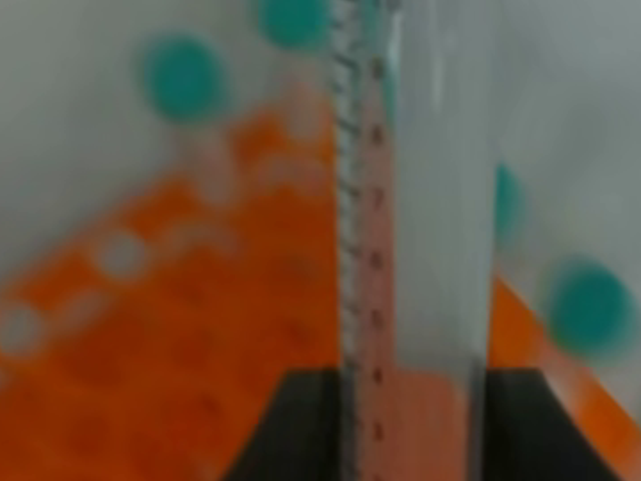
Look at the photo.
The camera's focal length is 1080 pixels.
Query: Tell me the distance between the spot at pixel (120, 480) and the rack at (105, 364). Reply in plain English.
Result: About 3.2 centimeters apart.
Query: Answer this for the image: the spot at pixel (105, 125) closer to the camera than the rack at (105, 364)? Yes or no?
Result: No
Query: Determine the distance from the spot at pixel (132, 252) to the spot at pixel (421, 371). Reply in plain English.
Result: approx 22.0 centimeters
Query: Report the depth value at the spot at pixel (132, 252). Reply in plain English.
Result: Roughly 32.6 centimeters.
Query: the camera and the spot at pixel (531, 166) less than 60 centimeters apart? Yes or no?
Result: Yes
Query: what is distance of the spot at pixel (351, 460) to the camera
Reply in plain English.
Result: I'd estimate 11.1 centimeters.
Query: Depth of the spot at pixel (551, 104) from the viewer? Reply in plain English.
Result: Depth: 41.4 centimeters.
